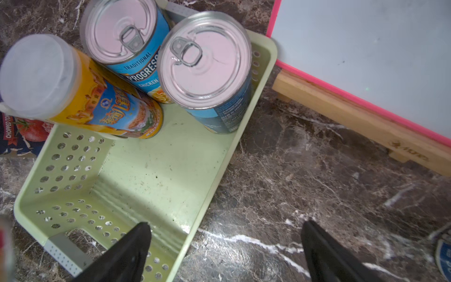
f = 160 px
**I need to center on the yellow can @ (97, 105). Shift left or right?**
left

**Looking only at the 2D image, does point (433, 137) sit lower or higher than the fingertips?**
higher

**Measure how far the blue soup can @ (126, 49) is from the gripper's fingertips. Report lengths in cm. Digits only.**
17.6

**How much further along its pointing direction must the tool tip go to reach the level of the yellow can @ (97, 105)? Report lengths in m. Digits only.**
0.086

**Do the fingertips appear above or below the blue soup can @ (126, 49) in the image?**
below

